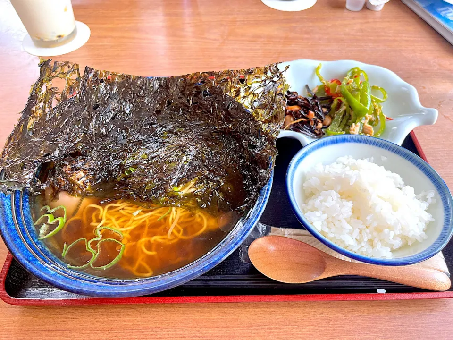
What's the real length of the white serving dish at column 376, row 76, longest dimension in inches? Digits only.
6.4

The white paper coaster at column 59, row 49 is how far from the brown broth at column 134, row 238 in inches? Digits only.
12.1

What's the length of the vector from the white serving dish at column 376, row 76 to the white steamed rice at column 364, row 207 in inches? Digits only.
6.8

